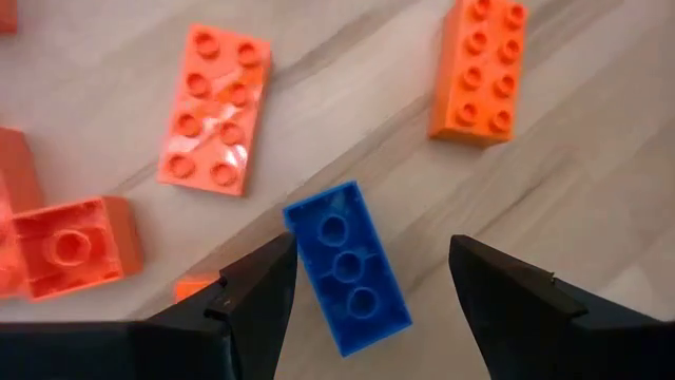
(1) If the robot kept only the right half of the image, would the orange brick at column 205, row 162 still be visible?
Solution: no
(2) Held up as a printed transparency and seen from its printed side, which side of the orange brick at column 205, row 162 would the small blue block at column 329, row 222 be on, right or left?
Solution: right
